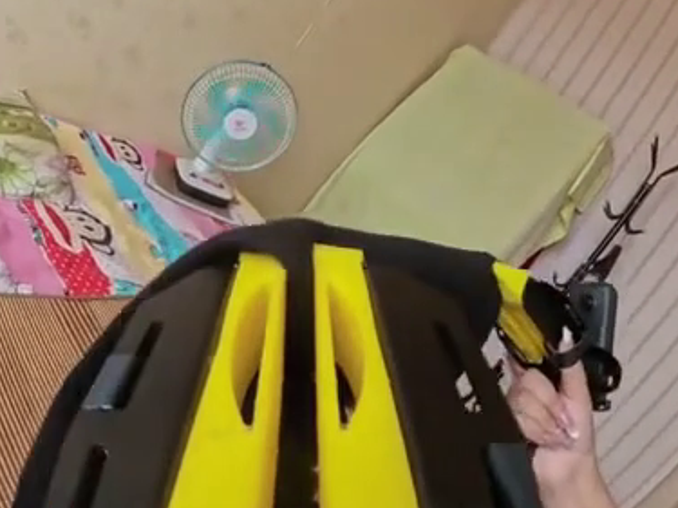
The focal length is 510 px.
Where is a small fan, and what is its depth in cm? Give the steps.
Pixel: (237, 116)
Opposite edges: (183, 115), (278, 156)
Span in the image = √((278 - 183)² + (156 - 115)²) = 103 px
Physical span ≈ 32.7 cm
Depth = focal length × physical span / span in the image = 510 × 32.7 / 103 = 161.9 cm
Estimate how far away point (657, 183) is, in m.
2.206
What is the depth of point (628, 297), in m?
2.254
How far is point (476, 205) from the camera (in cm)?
229.4
